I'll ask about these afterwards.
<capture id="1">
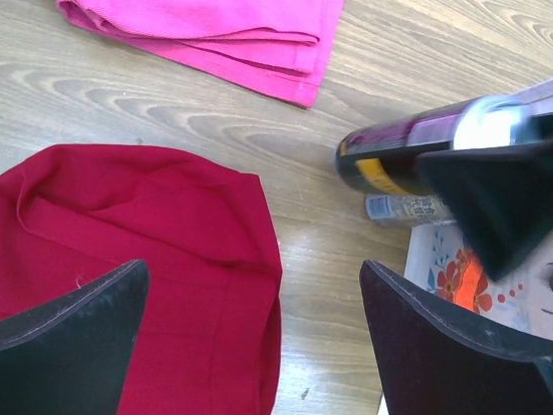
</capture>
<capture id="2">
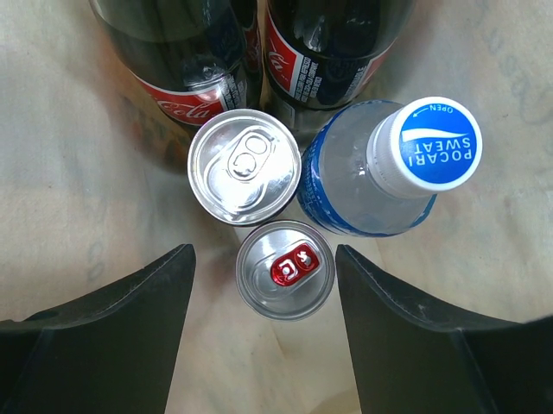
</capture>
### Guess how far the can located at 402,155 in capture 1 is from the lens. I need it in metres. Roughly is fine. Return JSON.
{"estimate_m": 0.26}

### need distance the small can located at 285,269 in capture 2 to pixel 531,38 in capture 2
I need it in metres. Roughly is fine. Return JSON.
{"estimate_m": 0.13}

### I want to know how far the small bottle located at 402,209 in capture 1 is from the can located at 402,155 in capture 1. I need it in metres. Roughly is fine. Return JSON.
{"estimate_m": 0.11}

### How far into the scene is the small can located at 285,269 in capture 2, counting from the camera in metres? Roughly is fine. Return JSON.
{"estimate_m": 0.17}

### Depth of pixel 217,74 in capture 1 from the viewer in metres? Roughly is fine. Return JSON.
{"estimate_m": 0.37}

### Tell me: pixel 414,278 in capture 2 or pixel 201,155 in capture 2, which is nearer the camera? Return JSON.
{"estimate": "pixel 201,155 in capture 2"}

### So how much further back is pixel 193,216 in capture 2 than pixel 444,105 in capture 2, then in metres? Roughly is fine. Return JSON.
{"estimate_m": 0.13}

